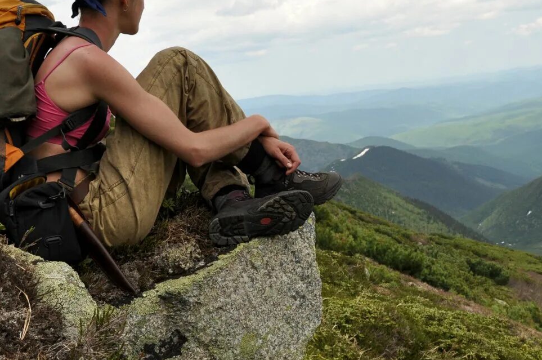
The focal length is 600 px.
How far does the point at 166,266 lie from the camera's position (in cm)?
482

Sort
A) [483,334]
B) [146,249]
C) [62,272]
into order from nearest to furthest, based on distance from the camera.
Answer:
[62,272]
[146,249]
[483,334]

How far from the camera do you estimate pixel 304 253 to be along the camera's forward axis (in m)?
4.93

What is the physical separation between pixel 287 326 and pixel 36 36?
2768mm

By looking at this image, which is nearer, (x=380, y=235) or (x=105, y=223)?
(x=105, y=223)

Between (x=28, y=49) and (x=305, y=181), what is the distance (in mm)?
2336

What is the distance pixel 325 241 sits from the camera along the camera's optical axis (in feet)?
62.4

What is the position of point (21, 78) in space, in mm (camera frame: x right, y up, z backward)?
(-1614, 661, -4064)

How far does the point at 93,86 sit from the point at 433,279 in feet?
62.4

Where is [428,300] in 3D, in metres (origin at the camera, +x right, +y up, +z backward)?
(4.15, -3.16, -15.50)

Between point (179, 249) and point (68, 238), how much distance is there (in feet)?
2.97

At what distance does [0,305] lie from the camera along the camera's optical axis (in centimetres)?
366

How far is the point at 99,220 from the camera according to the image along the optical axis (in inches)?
175

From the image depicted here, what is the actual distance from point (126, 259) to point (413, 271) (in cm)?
1798

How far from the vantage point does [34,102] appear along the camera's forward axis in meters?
4.11

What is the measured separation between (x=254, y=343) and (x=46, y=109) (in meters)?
2.19

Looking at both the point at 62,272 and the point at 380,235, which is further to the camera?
the point at 380,235

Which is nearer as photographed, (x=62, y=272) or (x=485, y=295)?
(x=62, y=272)

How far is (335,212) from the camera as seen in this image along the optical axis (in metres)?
32.3

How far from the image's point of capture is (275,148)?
499 cm

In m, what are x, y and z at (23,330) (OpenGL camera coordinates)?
(-1.43, -0.88, -3.61)

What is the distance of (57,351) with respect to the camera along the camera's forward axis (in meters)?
3.66

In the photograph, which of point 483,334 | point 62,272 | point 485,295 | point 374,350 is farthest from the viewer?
point 485,295
